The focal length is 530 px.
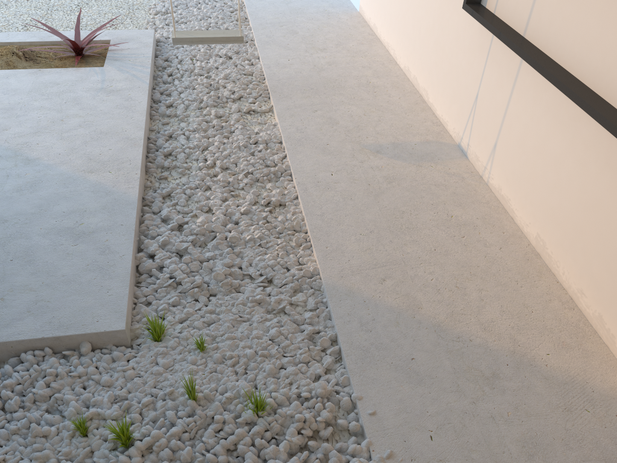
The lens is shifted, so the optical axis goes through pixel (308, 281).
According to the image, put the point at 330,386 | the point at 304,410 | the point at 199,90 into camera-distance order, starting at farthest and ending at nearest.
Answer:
1. the point at 199,90
2. the point at 330,386
3. the point at 304,410

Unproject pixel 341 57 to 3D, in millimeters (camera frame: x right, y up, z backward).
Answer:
(266, 1817, -4313)

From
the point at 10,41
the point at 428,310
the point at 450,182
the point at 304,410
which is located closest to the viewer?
the point at 304,410

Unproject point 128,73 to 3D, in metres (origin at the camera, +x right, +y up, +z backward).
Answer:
(-1.28, 1.48, -3.78)

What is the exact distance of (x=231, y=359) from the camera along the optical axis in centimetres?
207

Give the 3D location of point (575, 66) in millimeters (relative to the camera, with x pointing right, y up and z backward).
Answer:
(1094, 882, -2183)

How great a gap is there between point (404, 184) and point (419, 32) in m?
1.47

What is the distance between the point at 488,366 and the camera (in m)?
2.07

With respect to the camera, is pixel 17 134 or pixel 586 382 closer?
pixel 586 382

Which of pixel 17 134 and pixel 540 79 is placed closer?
pixel 540 79

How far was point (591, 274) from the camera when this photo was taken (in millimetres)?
2224

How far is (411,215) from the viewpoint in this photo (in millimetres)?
2776

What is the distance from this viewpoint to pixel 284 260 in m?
2.52

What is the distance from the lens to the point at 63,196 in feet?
8.78

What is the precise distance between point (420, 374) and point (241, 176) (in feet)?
5.22

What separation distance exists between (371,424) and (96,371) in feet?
3.41

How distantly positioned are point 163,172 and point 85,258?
35.8 inches

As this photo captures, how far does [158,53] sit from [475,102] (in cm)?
261

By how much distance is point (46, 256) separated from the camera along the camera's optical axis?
92.4 inches

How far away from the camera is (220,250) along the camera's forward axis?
254cm

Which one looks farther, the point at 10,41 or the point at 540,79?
the point at 10,41

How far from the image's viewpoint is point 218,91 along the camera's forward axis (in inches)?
153

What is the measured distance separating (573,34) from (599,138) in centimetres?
45
